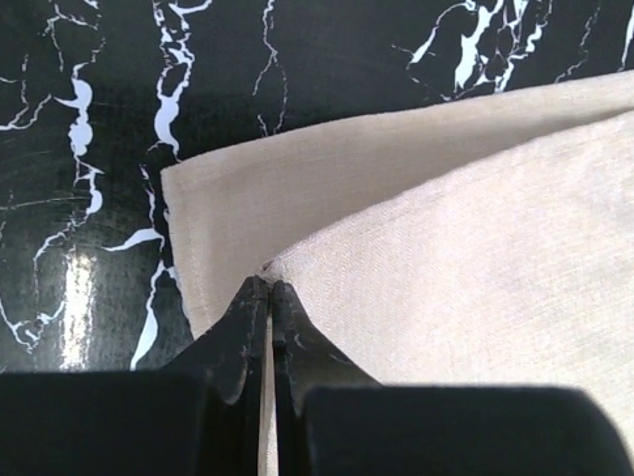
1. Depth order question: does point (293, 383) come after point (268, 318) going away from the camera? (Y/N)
N
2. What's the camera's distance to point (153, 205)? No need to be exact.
approximately 205 millimetres
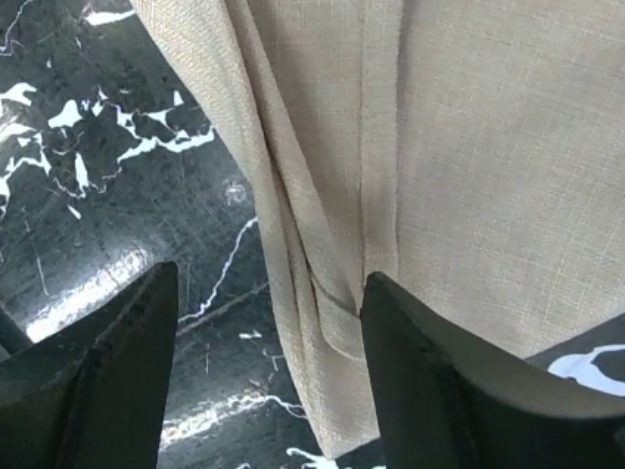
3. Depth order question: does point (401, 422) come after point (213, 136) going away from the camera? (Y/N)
N
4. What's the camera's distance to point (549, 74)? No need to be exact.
approximately 151 millimetres
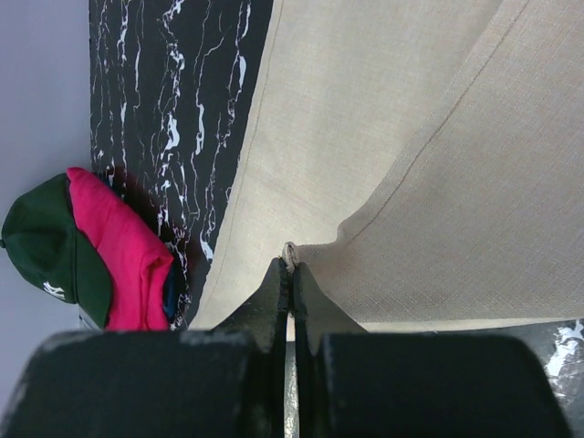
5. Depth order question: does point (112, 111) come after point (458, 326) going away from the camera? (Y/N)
Y
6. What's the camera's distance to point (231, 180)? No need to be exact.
approximately 352 millimetres
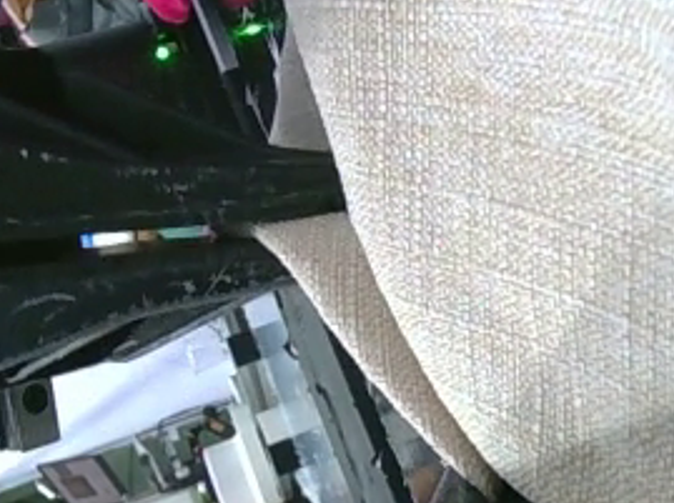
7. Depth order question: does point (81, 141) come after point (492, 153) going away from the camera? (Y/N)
Y
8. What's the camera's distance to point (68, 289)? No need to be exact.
approximately 145 millimetres
